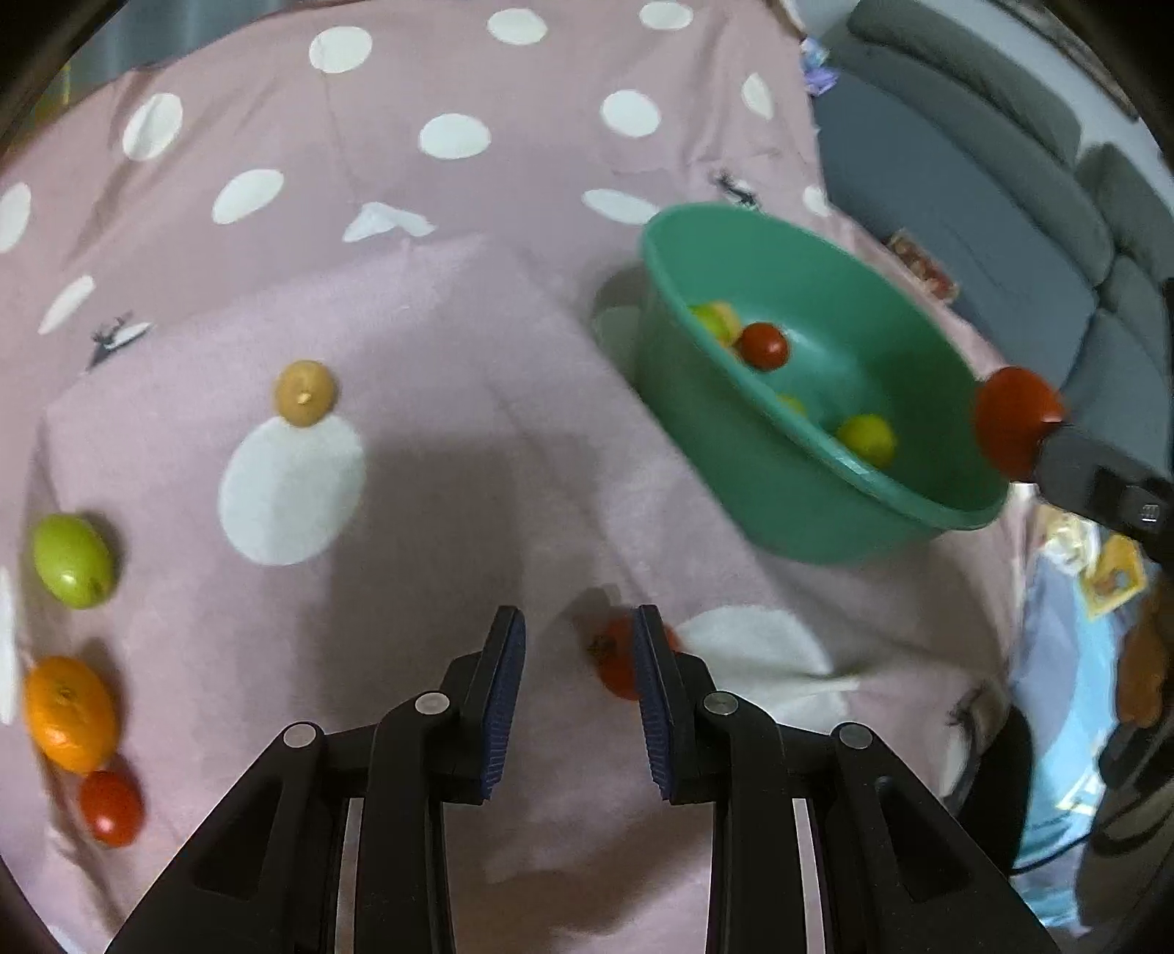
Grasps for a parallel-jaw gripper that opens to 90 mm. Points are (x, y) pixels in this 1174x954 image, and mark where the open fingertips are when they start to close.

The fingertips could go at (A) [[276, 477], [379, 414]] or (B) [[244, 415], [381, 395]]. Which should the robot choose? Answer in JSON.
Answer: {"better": "B", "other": "misses"}

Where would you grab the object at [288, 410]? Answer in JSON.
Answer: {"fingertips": [[260, 432], [357, 378]]}

